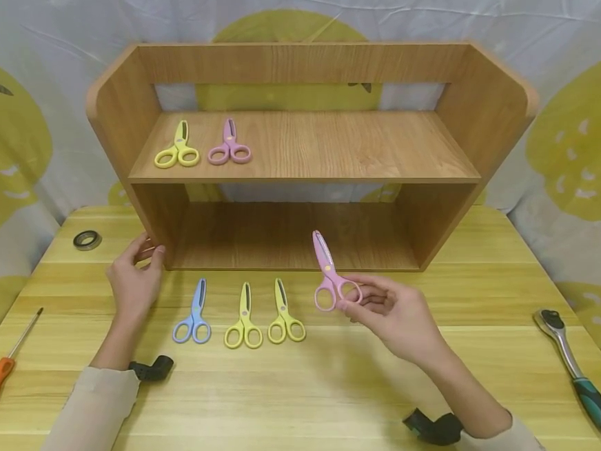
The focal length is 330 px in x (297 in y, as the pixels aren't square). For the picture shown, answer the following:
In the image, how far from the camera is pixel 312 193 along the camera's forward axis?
0.744 meters

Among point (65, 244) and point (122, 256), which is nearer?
point (122, 256)

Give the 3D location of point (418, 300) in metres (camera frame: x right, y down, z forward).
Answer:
(0.136, 0.097, 0.396)

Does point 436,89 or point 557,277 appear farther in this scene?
point 557,277

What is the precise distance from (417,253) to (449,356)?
0.327m

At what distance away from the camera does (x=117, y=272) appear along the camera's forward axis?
47.8 cm

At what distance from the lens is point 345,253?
0.665m

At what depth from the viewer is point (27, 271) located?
58.7 cm

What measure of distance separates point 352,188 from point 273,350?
1.342 feet

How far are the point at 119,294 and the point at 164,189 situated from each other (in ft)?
0.726

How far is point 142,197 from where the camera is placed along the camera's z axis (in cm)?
48.4

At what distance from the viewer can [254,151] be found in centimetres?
47.9

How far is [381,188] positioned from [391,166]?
270 mm

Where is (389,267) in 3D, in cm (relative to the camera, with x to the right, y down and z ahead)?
(17.1, 9.0, 64.8)

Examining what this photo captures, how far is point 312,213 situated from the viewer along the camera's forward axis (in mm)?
740

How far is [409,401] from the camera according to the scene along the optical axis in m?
0.498

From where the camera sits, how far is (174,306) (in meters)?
0.571

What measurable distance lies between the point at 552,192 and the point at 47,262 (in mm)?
1011

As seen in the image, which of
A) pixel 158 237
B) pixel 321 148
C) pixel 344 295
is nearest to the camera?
pixel 344 295

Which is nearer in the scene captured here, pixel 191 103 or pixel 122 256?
pixel 122 256

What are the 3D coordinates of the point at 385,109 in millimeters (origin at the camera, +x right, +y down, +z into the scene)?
(150, -229, 592)

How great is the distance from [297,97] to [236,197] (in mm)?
291

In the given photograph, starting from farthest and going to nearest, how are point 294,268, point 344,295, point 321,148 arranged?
point 294,268 > point 321,148 > point 344,295
